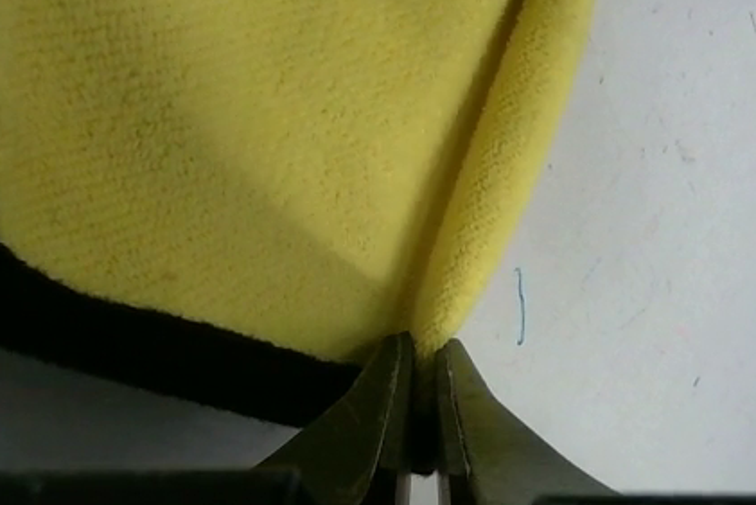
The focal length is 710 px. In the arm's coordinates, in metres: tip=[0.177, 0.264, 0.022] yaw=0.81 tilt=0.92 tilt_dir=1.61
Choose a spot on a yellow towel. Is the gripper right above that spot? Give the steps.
Yellow towel: pixel (273, 56)
Going straight down, the gripper lands at: (380, 337)
Gap right in the picture ~ -0.024 m
Gap up in the picture ~ 0.060 m
Picture right, in the arm's axes = (cos(yaw), sin(yaw)) = (cos(0.81), sin(0.81)) = (0.689, 0.724)
Picture up, in the arm's axes = (-sin(yaw), cos(yaw)) = (-0.724, 0.689)
Move = gap right * picture right + gap up * picture up = -0.024 * (0.689, 0.724) + 0.060 * (-0.724, 0.689) = (-0.060, 0.024) m
Target = tip + move = (0.177, 0.264) + (-0.060, 0.024) = (0.117, 0.288) m
Length of the move = sqrt((-0.060)**2 + 0.024**2) = 0.065 m
Lined up (within 0.02 m)? 0.065 >= 0.02, so no
